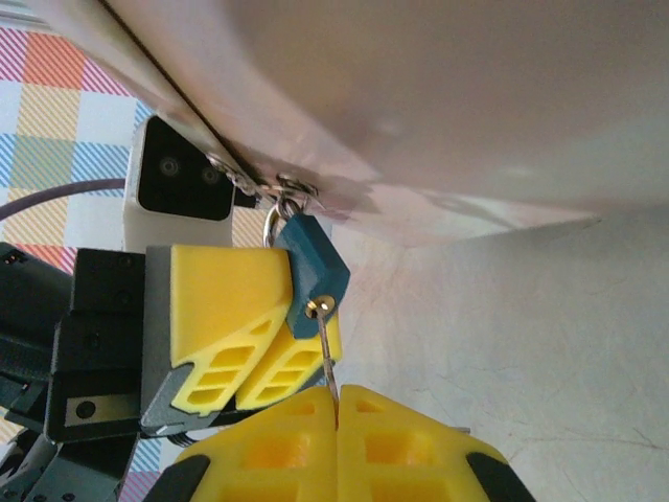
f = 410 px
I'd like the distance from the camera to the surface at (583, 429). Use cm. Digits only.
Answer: 16.0
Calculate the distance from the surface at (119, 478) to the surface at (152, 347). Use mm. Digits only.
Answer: 146
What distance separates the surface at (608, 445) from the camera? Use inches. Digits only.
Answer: 5.9
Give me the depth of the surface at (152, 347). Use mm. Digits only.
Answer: 121
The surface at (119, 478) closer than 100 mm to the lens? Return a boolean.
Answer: False
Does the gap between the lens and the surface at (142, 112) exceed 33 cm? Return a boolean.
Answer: True
